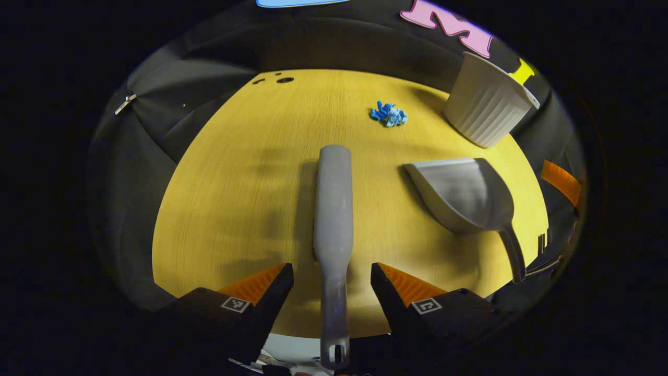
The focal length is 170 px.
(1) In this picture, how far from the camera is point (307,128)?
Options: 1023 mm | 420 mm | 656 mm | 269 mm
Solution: 269 mm
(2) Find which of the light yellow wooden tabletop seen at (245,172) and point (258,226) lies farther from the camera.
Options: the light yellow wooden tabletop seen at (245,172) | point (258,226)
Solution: the light yellow wooden tabletop seen at (245,172)
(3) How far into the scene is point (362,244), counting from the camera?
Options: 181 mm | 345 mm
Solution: 181 mm
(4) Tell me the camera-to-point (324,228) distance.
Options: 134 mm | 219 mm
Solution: 134 mm
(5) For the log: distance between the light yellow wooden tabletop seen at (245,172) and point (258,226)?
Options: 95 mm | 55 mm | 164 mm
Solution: 95 mm
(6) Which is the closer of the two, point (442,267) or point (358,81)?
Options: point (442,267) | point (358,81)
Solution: point (442,267)
